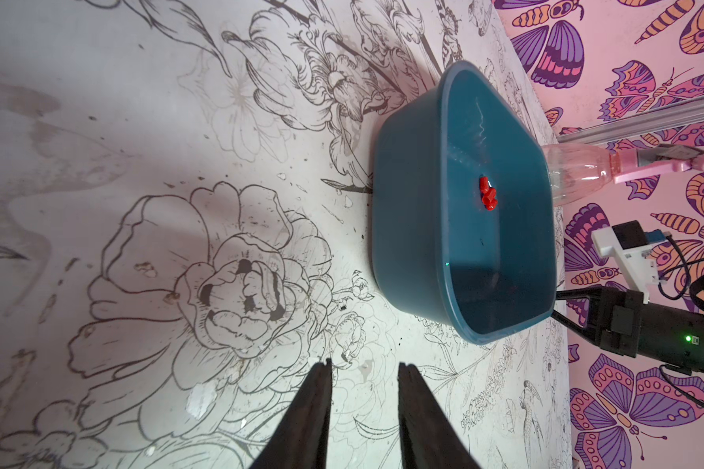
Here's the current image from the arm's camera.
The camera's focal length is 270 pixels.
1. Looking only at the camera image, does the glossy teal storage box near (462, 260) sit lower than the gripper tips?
No.
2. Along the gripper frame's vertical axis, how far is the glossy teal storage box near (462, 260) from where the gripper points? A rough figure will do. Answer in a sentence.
Move the gripper 0.06 meters down.
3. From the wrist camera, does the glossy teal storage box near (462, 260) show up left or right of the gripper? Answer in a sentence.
For the glossy teal storage box, it's right.
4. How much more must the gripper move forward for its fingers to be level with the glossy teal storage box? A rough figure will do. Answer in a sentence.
I'd say 0.16 meters.
